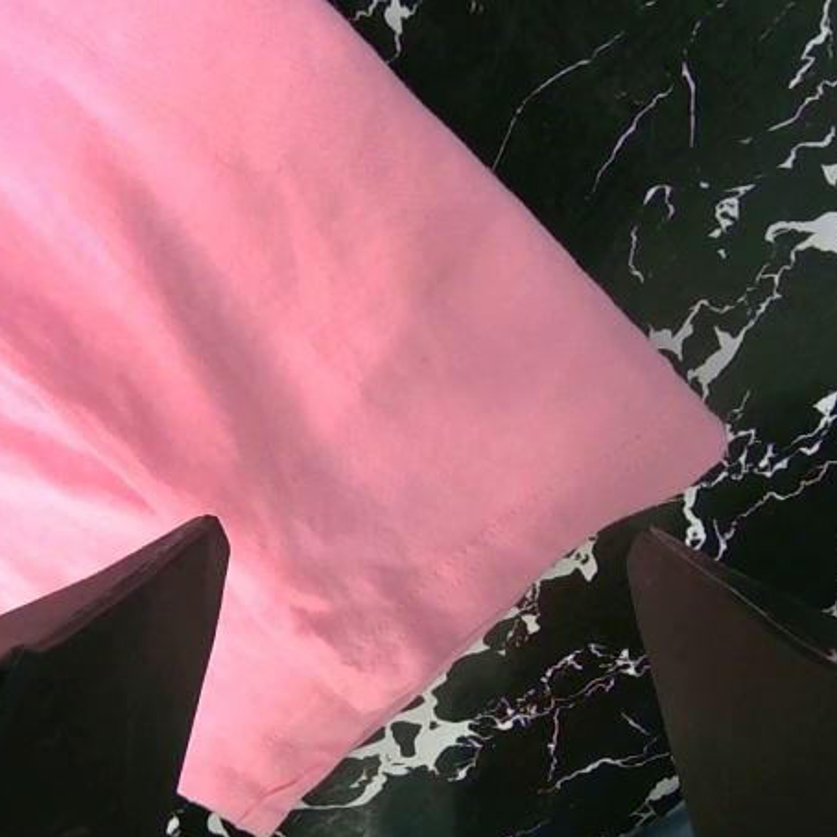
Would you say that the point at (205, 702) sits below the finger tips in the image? Yes.
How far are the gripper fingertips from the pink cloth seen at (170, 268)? About 8.3 cm from the pink cloth seen at (170, 268).
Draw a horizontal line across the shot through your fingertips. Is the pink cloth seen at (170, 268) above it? Yes.
